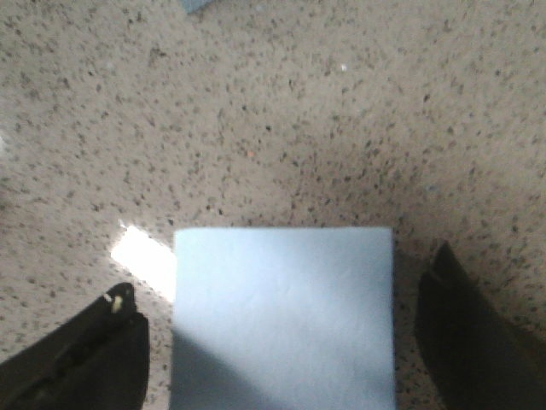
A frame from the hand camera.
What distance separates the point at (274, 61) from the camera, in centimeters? ~18.4cm
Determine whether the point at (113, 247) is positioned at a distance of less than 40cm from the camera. yes
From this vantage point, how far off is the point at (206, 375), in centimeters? ~10.8cm
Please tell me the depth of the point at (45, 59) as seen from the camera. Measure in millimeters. ~196mm
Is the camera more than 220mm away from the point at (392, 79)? no
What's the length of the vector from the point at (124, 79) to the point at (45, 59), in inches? ~1.6in
